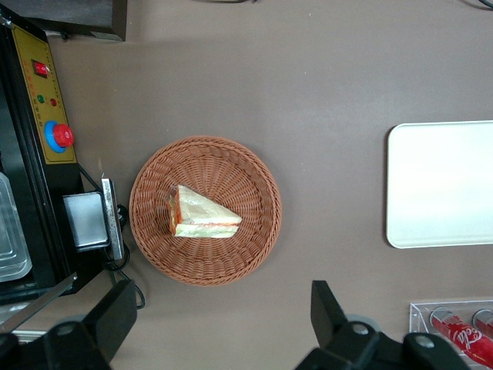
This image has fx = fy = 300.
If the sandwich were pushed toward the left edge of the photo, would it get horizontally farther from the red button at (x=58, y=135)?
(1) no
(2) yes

(1) no

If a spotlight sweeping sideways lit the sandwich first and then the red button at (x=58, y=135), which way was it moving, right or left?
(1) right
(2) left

(2) left

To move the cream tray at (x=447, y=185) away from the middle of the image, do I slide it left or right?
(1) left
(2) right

(2) right

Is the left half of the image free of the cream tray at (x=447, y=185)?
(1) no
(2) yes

(2) yes

